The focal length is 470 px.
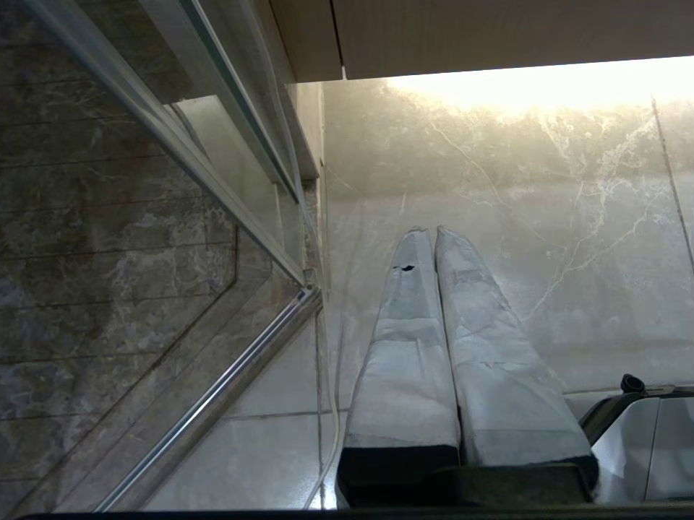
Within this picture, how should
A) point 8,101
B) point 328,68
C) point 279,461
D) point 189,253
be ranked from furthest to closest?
point 8,101 > point 189,253 > point 279,461 > point 328,68

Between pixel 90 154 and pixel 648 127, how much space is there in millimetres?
879

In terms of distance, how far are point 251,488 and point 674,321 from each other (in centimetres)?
63.0

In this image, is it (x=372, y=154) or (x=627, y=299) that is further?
(x=372, y=154)

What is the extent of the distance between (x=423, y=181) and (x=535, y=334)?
286 mm

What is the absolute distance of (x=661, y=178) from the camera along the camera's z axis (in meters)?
0.69

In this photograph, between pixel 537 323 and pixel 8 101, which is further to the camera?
pixel 8 101

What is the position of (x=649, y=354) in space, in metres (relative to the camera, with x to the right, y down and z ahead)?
(0.426, 0.134, 0.628)

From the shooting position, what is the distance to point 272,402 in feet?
2.13

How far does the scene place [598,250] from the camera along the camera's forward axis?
67.6 cm

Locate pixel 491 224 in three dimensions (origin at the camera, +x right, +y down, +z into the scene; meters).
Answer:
(0.219, -0.053, 0.705)

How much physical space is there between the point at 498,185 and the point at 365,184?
0.683 feet

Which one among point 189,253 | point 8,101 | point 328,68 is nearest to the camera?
point 328,68

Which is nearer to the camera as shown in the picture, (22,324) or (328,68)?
(328,68)

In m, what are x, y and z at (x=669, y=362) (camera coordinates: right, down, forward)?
(0.453, 0.144, 0.622)

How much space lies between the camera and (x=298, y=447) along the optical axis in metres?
0.63

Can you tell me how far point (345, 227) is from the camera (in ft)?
2.39

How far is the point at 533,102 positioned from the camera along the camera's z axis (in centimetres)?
75.5

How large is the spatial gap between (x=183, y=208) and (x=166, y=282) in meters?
0.12

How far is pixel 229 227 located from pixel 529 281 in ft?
1.43

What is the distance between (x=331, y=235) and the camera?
2.386 ft

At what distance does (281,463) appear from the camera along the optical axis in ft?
2.04

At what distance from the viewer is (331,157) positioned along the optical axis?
0.77m
